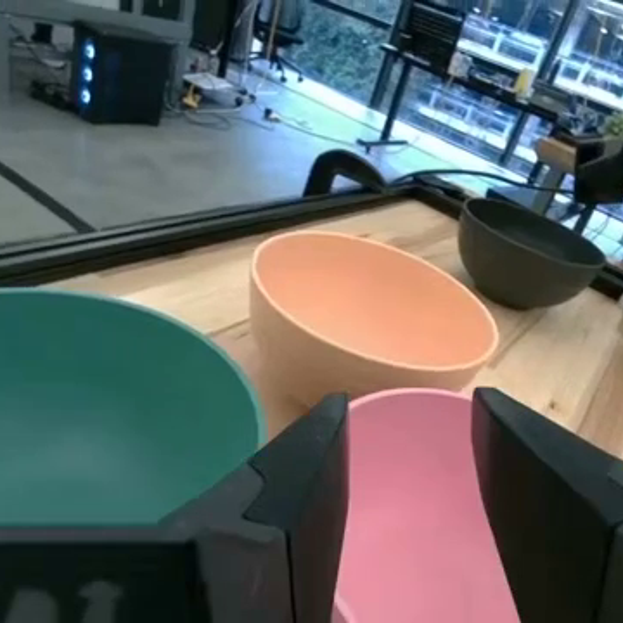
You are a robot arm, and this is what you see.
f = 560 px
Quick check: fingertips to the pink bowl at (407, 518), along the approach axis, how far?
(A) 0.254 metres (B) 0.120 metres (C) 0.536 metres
B
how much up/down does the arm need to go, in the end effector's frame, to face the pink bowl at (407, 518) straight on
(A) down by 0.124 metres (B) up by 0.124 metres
A
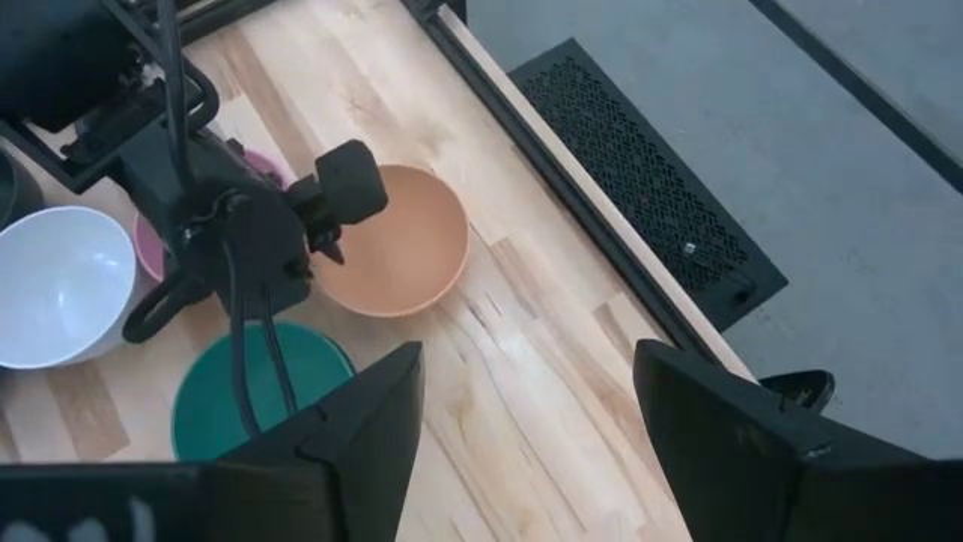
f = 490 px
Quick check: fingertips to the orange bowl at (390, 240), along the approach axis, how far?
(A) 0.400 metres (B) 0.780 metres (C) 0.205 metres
A
